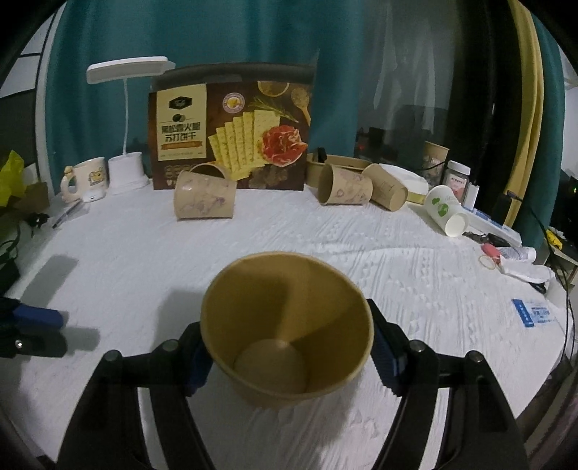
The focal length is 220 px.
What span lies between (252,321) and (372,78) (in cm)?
107.8

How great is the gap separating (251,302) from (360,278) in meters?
0.145

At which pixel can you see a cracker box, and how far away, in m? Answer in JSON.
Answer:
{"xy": [231, 130], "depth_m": 0.366}

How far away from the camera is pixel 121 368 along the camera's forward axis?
55mm

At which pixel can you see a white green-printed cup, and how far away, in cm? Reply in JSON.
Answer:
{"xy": [446, 211], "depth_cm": 31.1}

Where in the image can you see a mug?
[89, 177]

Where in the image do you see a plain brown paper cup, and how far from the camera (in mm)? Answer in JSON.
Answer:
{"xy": [289, 324], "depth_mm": 130}

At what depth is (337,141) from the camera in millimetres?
496

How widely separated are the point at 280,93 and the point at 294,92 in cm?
2.6

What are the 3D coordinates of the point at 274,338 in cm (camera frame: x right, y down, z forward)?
(-1.2, 6.6, 14.1)

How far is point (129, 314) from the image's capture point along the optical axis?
0.502 feet

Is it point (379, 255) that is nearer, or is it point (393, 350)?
point (393, 350)

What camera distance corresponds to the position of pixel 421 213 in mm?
401

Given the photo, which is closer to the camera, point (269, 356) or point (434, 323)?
point (269, 356)

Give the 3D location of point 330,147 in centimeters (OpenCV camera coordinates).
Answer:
(9.2, -23.1, 50.5)

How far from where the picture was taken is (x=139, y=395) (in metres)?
0.097

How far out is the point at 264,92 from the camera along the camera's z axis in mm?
333

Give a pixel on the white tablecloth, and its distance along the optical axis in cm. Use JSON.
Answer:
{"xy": [361, 252], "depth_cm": 26.6}

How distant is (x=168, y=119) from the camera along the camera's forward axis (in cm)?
33.6

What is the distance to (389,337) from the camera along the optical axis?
78 millimetres

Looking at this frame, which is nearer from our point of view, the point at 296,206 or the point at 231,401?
the point at 231,401

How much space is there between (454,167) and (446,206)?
214mm
